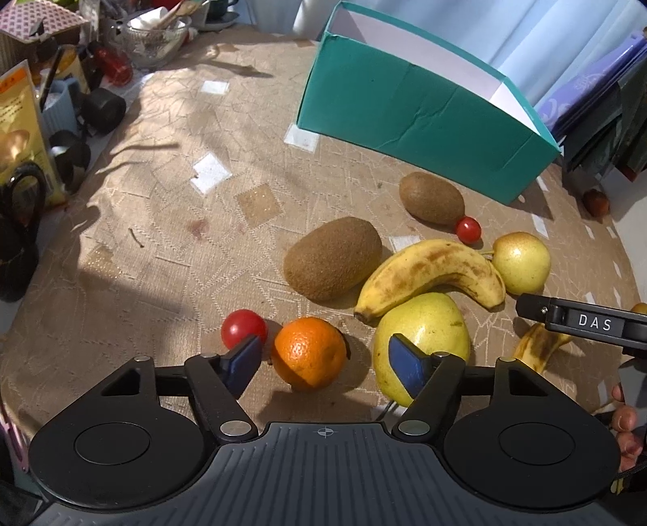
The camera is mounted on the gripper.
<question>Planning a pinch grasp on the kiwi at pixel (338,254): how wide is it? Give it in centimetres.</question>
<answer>5cm</answer>
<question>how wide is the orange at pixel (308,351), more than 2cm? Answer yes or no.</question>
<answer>Yes</answer>
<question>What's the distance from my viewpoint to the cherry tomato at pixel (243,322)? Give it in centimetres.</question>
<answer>17cm</answer>
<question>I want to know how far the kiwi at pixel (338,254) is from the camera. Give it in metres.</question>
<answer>0.19m</answer>
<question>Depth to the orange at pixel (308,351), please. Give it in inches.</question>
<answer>6in</answer>
